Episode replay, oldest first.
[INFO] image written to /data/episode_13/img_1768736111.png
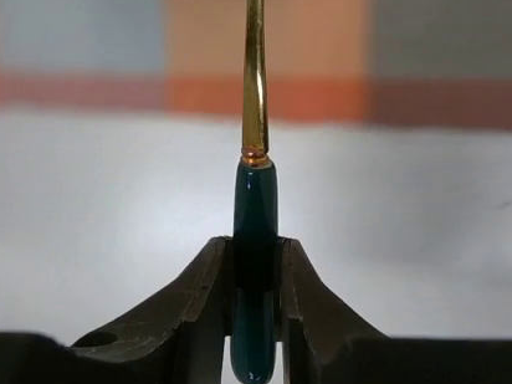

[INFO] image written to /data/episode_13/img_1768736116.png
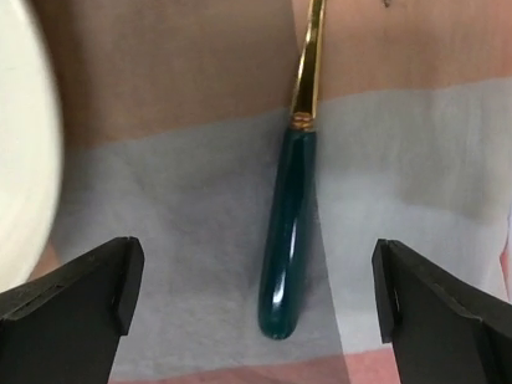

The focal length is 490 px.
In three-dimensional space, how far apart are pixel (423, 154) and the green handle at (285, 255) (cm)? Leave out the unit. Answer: 5.9
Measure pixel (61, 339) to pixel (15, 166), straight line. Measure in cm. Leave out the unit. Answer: 8.0
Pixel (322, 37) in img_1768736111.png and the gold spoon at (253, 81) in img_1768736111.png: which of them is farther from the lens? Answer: pixel (322, 37) in img_1768736111.png
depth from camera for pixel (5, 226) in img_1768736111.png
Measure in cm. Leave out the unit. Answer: 31.7
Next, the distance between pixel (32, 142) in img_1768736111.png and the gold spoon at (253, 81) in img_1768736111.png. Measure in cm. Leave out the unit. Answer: 20.9
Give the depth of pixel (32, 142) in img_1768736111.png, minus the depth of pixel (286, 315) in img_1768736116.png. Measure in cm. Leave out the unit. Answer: 11.0
